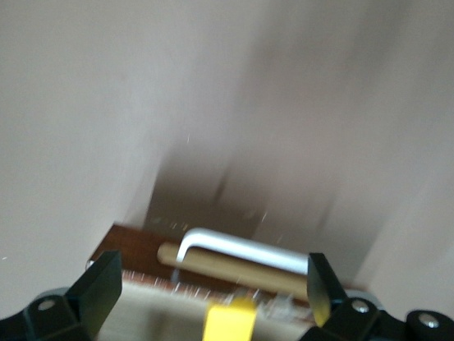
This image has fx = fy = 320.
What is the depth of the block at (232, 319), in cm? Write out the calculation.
Actual span ≈ 5.3 cm
Edges: (204, 319), (255, 319)
Span in pixels = 255 − 204 = 51 px
Depth = focal length × actual span ÷ span in pixels = 320 × 5.3 ÷ 51 = 33.3 cm
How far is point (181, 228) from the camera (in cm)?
49.4
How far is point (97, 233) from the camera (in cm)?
49.4
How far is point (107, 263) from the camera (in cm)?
13.5
